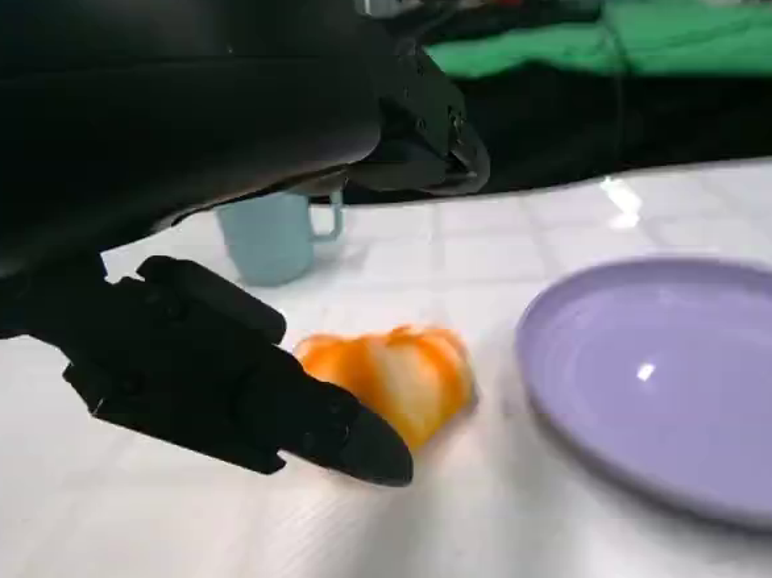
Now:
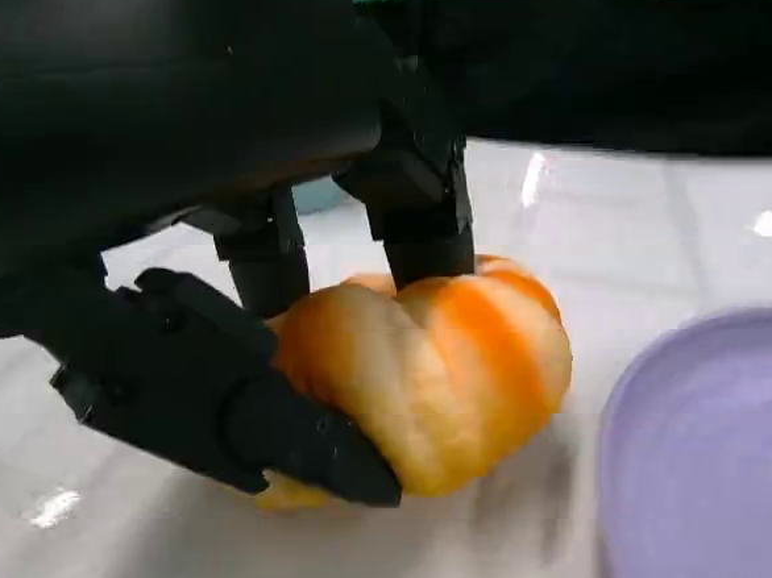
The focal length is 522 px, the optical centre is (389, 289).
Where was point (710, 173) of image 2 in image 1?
[545, 197]
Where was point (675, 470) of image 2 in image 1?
[555, 360]
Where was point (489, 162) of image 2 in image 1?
[398, 218]
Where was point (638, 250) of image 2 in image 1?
[511, 256]
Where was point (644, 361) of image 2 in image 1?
[527, 310]
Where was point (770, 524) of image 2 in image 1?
[602, 370]
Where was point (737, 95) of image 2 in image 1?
[552, 137]
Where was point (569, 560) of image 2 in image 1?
[515, 411]
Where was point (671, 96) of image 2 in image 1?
[509, 145]
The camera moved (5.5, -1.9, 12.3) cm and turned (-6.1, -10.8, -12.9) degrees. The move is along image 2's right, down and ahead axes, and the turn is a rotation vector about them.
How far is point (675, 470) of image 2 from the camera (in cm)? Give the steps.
Same point in image 1: (555, 360)
Lens distortion: small
With the camera's turn undone = (555, 360) rotated by (6.1, 10.8, 12.9) degrees = (652, 357)
Shift in y = 357 - 470 = -113 px
Pixels from centre = 357 - 289 = 68 px
Depth = (focal length * move down - pixels from centre * move ahead) / shift = (522 * (-1.9) - 68 * 12.3) / (-113) = (-991.8 - 836.4) / (-113) = -1828.2 / (-113) = 16.2 cm
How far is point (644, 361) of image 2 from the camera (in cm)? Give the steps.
Same point in image 1: (527, 310)
Lens distortion: small
With the camera's turn undone = (527, 310) rotated by (6.1, 10.8, 12.9) degrees = (635, 298)
Shift in y = 298 - 361 = -63 px
Pixels from centre = 298 - 289 = 9 px
Depth = (focal length * move down - pixels from centre * move ahead) / shift = (522 * (-1.9) - 9 * 12.3) / (-63) = (-991.8 - 110.7) / (-63) = -1102.5 / (-63) = 17.5 cm
